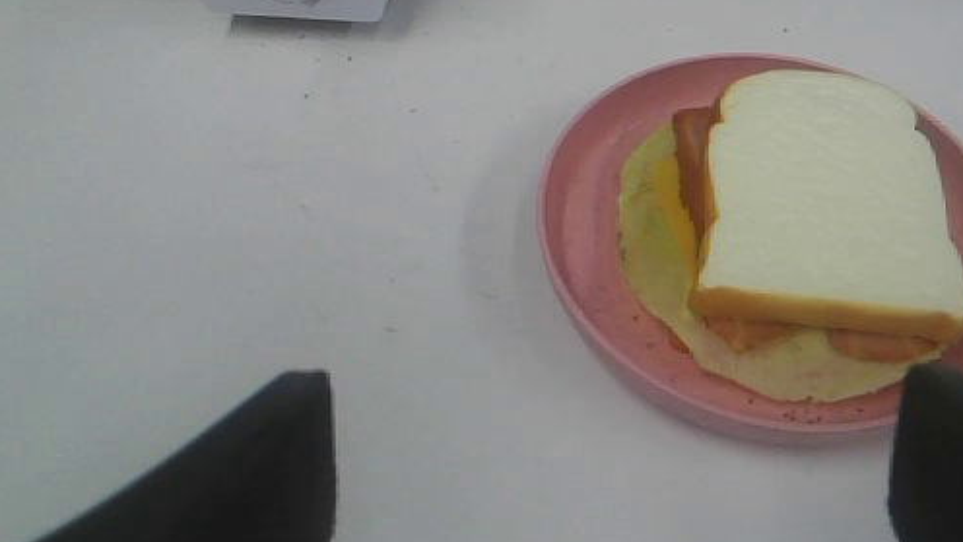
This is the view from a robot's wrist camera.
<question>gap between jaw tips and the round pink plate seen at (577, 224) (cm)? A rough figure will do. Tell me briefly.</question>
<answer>I estimate 32cm.</answer>
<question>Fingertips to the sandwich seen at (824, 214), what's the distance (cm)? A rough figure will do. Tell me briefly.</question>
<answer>The fingertips are 29cm from the sandwich seen at (824, 214).</answer>
